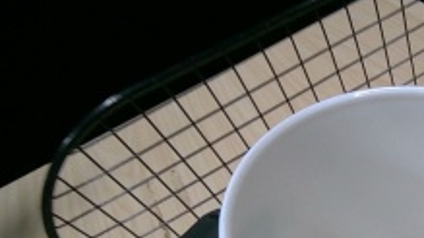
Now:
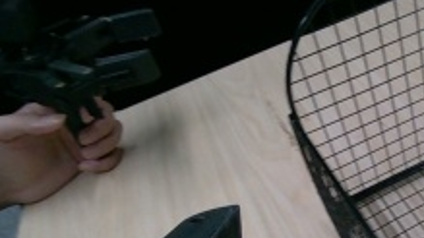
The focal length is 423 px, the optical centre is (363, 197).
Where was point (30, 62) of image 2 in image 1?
out of view
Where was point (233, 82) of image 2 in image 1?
[111, 151]
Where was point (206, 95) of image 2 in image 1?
[78, 172]
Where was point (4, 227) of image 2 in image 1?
out of view
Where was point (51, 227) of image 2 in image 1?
out of view
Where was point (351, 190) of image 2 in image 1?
out of view
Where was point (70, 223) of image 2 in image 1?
out of view
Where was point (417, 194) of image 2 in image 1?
out of view
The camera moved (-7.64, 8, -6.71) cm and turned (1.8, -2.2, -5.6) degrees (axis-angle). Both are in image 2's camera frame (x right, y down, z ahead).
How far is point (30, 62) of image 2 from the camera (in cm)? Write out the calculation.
Match in image 1: out of view, so can't triangulate
Estimated depth ≈ 33.0 cm
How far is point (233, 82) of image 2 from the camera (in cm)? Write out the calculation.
Match in image 1: (111, 151)
Lens distortion: small
Without the rotation = (111, 151) rotated by (-1.8, 2.2, 5.6) degrees = (138, 142)
Disparity in x = 138 - 233 = -95 px
Pixels from centre = 138 - 363 = -225 px
Depth = (focal length * move right - pixels from centre * move ahead) / disparity = (423 * (-7.64) - (-225) * (-6.71)) / (-95) = (-3231.72 - 1509.75) / (-95) = -4741.47 / (-95) = 49.9 cm
